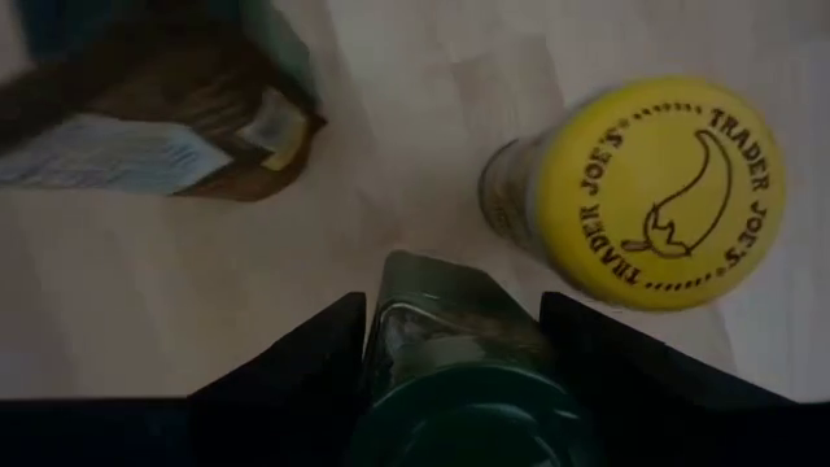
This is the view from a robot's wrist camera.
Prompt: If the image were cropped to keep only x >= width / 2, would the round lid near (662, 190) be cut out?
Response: no

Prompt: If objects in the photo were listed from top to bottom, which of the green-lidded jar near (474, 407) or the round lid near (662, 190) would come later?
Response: the green-lidded jar

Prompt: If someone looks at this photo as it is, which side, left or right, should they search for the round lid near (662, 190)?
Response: right

